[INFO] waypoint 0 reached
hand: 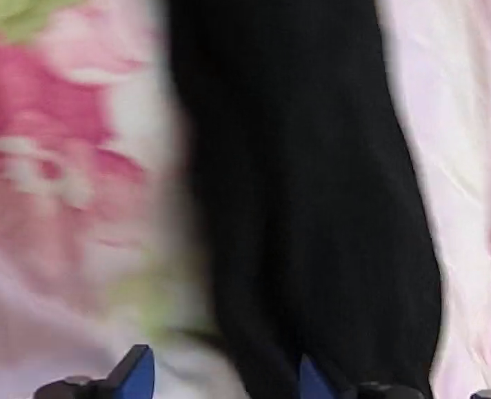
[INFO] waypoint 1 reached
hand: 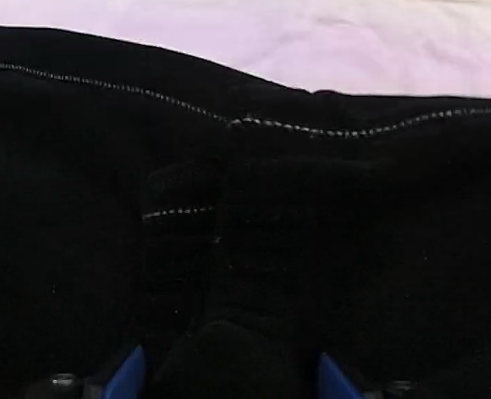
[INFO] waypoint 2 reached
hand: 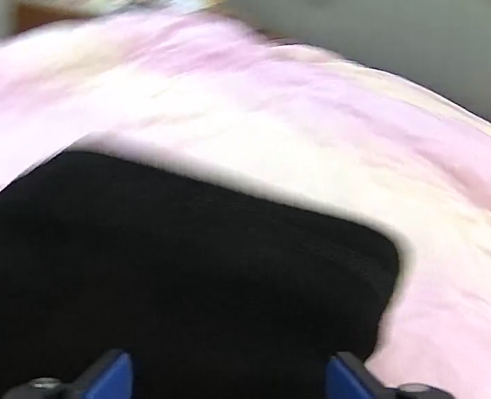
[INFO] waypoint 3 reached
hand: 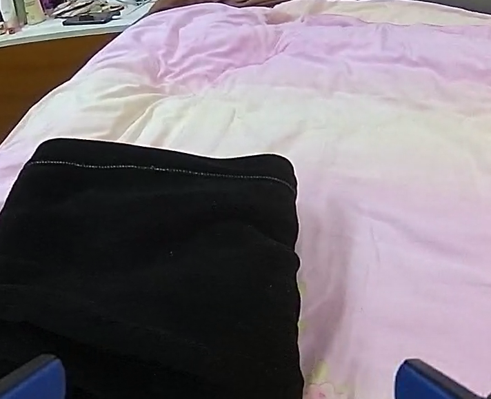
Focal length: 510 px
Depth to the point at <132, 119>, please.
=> 72.9 cm
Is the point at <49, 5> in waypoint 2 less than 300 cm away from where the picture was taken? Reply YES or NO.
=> YES
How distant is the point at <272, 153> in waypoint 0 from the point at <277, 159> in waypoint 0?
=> 0.3 cm
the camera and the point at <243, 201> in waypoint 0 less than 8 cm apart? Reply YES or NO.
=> NO
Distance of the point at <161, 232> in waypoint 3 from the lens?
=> 40.1 cm
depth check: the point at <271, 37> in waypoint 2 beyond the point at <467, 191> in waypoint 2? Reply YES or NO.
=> YES
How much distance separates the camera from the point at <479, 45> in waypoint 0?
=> 57.7 cm
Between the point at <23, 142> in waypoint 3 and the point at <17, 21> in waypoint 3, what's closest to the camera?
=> the point at <23, 142> in waypoint 3
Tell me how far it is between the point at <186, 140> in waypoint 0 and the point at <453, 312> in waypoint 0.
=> 39.1 cm
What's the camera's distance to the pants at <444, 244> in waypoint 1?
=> 13.2 cm
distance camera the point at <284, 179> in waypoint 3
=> 49.3 cm
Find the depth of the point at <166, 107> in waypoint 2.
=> 74.1 cm
